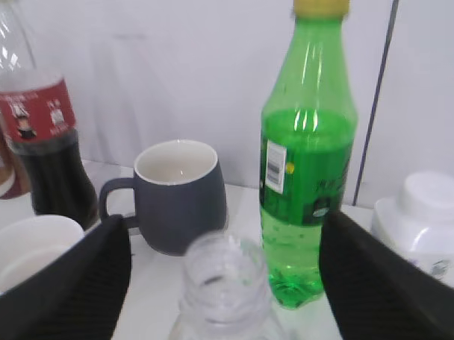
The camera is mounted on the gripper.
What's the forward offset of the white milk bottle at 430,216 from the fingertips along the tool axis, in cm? Looks like 9.0 cm.
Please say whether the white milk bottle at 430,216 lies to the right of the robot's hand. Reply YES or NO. YES.
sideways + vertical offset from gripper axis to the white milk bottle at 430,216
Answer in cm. You'd move 12.7 cm to the right and 4.9 cm down.
